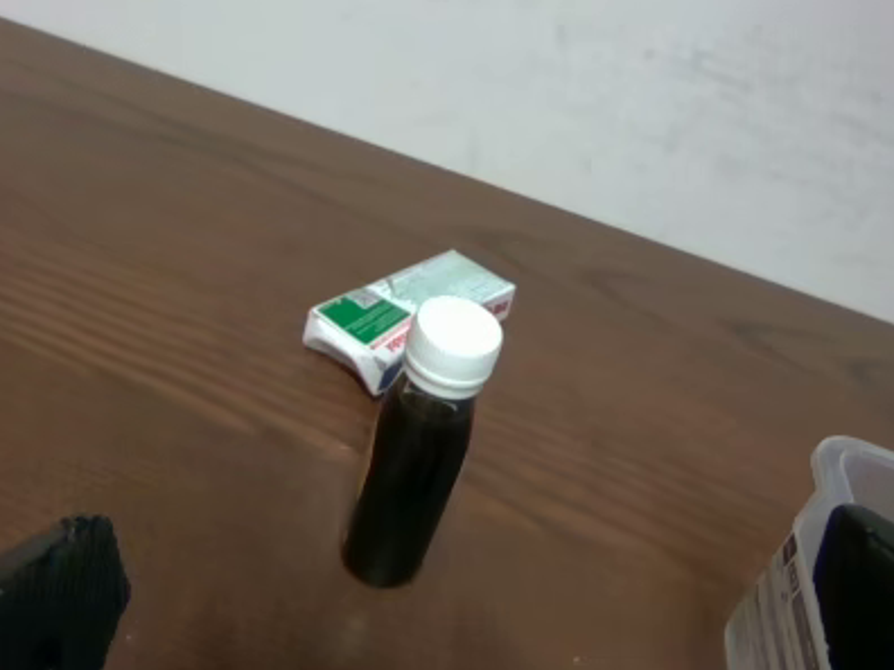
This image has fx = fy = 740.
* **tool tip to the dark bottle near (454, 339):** 137 millimeters
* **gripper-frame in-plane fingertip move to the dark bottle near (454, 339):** right: 1 millimeter, then down: 44 millimeters
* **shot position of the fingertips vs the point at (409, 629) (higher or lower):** higher
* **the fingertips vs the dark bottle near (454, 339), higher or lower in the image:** lower
